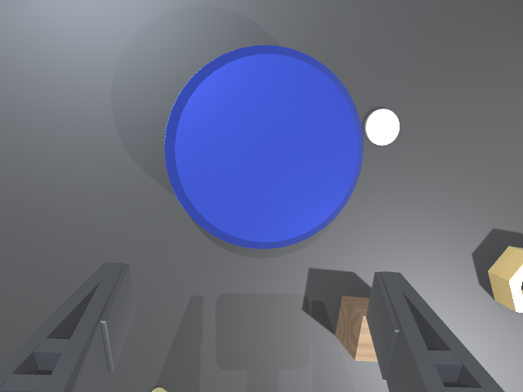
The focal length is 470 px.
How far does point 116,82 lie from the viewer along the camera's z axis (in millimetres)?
209

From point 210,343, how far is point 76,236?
84mm

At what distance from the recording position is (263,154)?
0.628 feet

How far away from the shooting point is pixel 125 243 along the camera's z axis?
22.1cm

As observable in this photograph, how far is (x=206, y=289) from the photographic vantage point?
23.1 cm

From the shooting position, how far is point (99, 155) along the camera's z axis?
0.212 meters

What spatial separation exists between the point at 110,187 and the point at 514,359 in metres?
0.246

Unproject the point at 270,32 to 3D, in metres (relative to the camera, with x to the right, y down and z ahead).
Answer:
(0.004, -0.077, 0.219)

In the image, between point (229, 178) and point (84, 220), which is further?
point (84, 220)

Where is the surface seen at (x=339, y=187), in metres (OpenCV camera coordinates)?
(0.033, -0.003, 0.200)

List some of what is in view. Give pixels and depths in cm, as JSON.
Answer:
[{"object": "coin", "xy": [381, 126], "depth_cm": 23.5}, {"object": "block", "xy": [355, 329], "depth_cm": 22.6}, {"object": "can", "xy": [264, 147], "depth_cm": 19.1}]

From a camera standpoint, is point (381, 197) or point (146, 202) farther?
point (381, 197)

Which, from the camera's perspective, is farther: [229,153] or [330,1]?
[330,1]

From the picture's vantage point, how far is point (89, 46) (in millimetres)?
205

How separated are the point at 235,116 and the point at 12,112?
0.099 metres

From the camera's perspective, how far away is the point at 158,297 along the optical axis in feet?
0.746

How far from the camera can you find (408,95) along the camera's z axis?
0.237 metres

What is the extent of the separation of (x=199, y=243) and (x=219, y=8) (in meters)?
0.110
